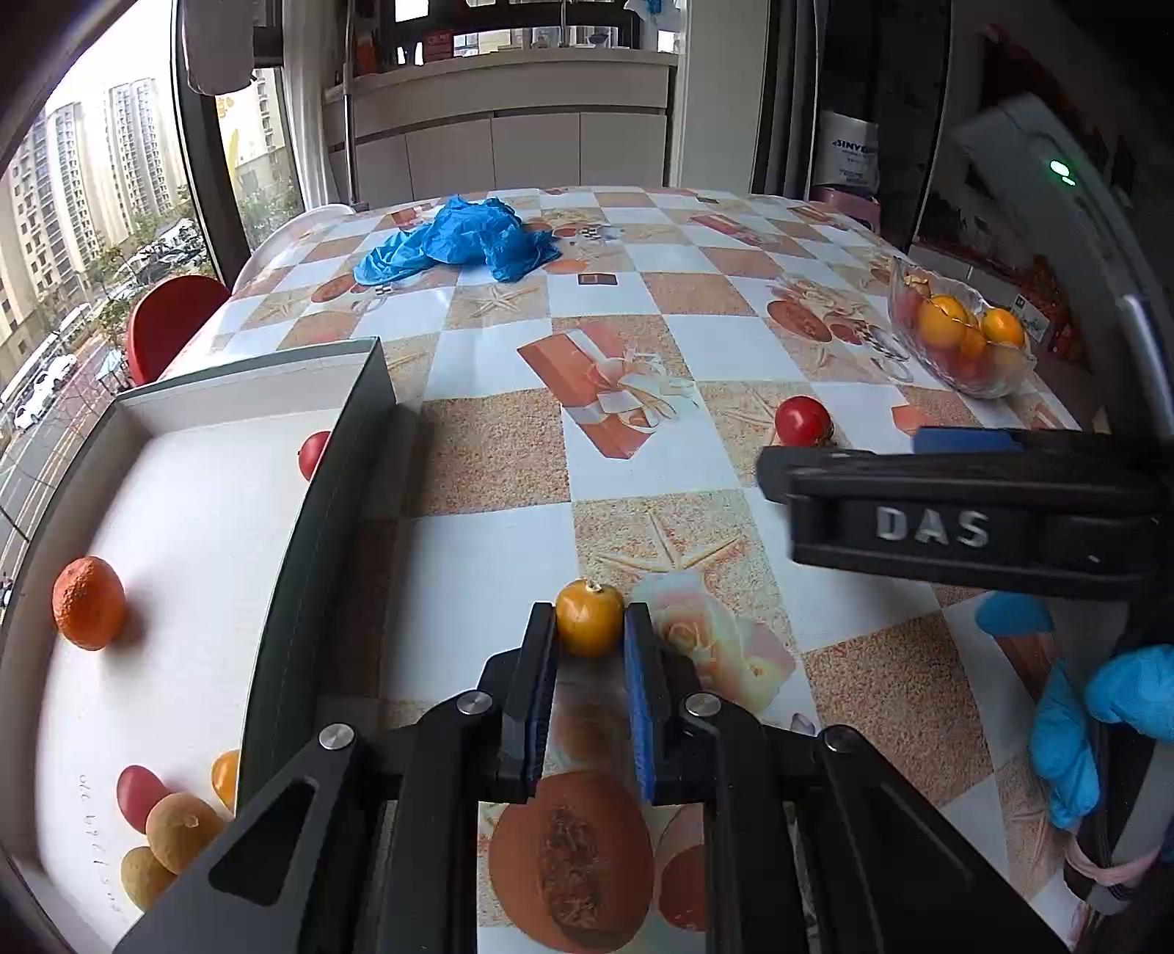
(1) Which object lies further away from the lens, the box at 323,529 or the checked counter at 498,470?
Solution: The checked counter is further.
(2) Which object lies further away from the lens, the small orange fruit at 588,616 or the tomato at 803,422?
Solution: The tomato is further.
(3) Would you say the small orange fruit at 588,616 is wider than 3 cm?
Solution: No.
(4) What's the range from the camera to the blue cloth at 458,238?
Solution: About 10.9 in.
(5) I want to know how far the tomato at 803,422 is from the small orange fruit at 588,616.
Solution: About 4.5 in apart.
